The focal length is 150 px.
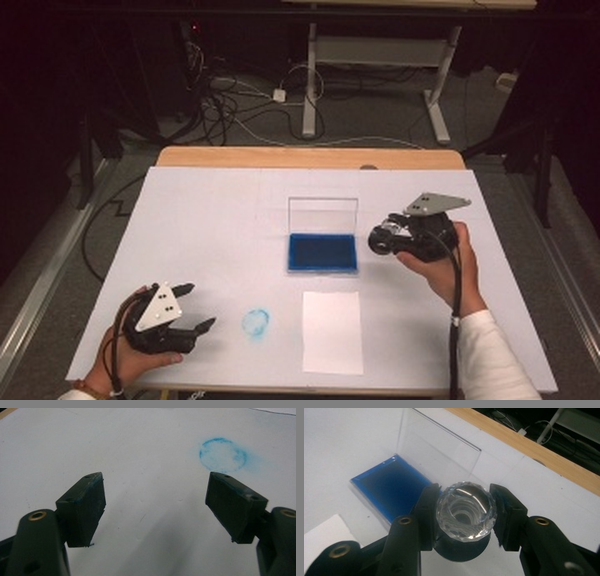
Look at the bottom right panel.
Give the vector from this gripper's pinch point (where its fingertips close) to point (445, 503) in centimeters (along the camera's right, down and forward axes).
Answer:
(-1.2, 0.0, -2.6)

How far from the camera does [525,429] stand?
1.58 metres

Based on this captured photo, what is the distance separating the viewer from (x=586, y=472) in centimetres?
34.4

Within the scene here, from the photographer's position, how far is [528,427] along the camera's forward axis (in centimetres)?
156.4

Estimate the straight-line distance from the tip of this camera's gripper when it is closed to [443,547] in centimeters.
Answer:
3.5

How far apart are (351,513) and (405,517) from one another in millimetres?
184

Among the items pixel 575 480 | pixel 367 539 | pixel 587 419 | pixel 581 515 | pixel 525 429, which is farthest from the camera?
pixel 525 429

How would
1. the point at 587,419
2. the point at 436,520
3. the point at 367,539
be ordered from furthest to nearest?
the point at 587,419 > the point at 367,539 > the point at 436,520

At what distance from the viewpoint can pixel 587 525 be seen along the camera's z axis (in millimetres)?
242

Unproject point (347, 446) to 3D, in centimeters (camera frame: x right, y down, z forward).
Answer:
(-19.9, -8.7, 28.8)

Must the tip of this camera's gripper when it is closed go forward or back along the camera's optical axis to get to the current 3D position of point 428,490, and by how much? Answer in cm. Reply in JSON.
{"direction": "back", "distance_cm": 1.9}

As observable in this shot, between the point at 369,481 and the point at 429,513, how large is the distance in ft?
0.63

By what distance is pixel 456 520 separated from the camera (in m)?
0.08

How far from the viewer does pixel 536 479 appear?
0.29 meters

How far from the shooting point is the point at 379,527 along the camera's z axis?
205 millimetres

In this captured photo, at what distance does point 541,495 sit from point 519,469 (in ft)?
0.21

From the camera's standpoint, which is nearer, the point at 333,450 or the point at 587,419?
the point at 333,450

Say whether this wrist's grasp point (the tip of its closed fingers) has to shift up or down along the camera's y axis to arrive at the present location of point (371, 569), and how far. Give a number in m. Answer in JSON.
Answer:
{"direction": "down", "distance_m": 0.024}

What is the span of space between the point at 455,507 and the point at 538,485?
0.25 m

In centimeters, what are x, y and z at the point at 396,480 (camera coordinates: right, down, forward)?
(-8.7, -1.8, 23.5)

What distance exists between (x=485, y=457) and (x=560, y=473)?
0.571 ft

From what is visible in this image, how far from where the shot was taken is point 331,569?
49 mm

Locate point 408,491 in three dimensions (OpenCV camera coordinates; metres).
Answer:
(-0.063, 0.000, 0.226)

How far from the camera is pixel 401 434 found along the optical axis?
0.33 metres

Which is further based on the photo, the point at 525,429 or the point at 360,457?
the point at 525,429

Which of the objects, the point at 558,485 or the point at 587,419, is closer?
the point at 558,485

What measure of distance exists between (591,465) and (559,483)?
1530 millimetres
